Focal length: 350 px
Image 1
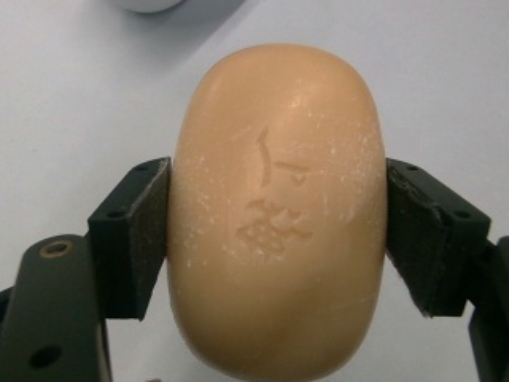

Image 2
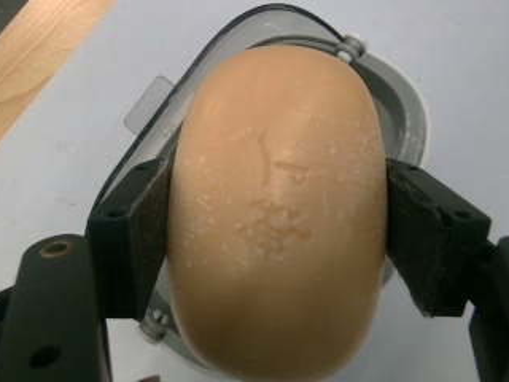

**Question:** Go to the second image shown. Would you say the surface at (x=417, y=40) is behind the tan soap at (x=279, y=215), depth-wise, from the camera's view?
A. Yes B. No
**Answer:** A

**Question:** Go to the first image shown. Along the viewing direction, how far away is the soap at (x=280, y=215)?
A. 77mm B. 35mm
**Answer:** A

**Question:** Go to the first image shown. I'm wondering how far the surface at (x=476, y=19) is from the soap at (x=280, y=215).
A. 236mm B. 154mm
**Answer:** A

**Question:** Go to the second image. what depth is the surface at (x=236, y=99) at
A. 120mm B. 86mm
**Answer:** B

